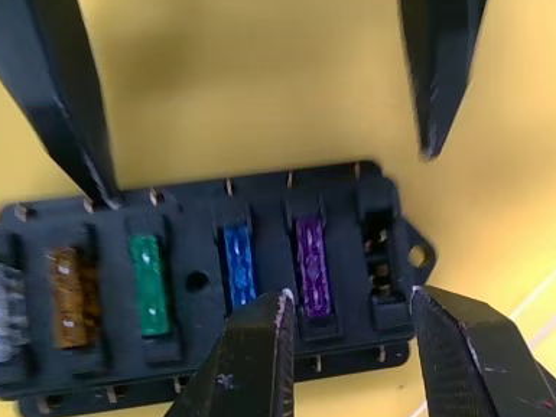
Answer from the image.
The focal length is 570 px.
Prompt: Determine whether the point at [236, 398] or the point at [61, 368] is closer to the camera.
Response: the point at [236, 398]

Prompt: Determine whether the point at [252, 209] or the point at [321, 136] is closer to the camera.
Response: the point at [252, 209]

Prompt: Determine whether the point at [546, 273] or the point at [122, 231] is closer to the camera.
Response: the point at [122, 231]

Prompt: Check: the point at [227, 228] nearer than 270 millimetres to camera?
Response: yes

